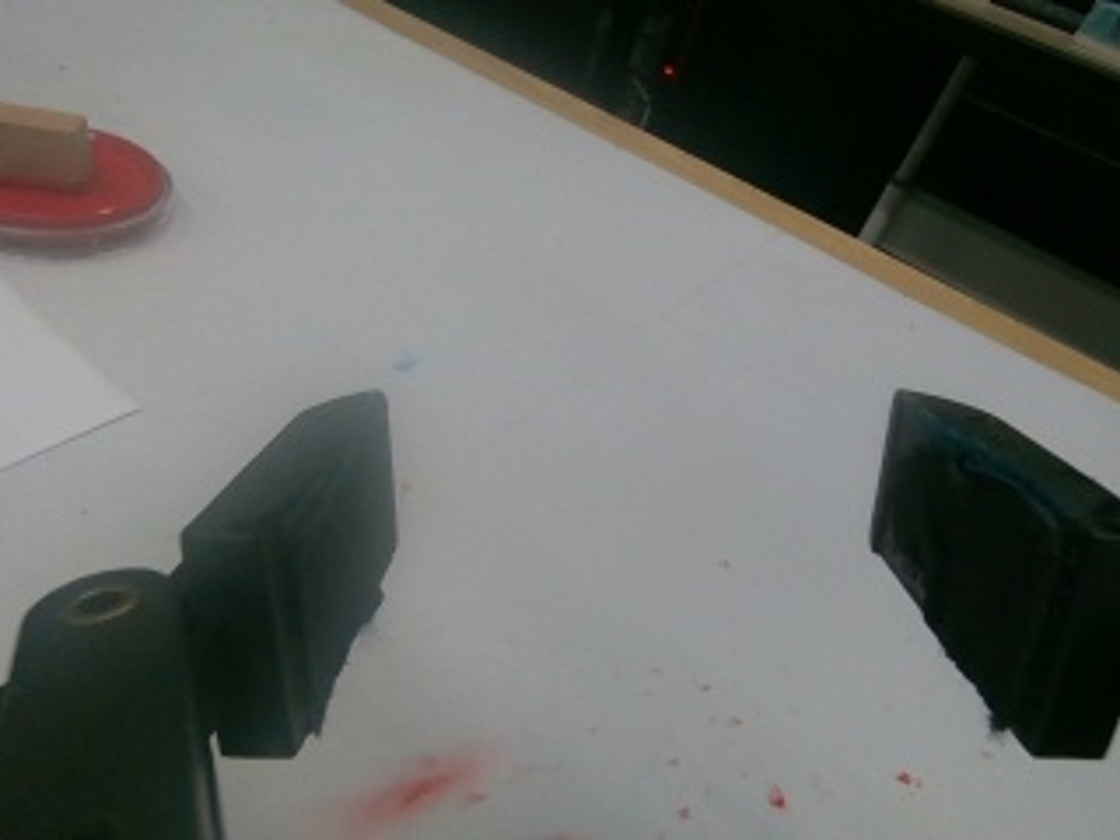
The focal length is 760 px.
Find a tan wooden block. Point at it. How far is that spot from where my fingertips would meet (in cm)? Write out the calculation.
Where the fingertips would meet: at (635, 478), depth ~ 11.2 cm
Tan wooden block: at (22, 141), depth ~ 25.9 cm
Forward = object depth - fingertip depth = 25.9 - 11.2 = 14.7 cm
Right of the fingertips ~ -19.9 cm
Down from the fingertips ~ -10.5 cm
Distance = sqrt(forward**2 + right**2 + down**2) = sqrt(14.7**2 + (-19.9)**2 + (-10.5)**2) = 26.9 cm
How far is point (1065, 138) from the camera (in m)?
1.38
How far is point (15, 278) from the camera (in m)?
0.25
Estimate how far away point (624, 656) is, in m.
0.20
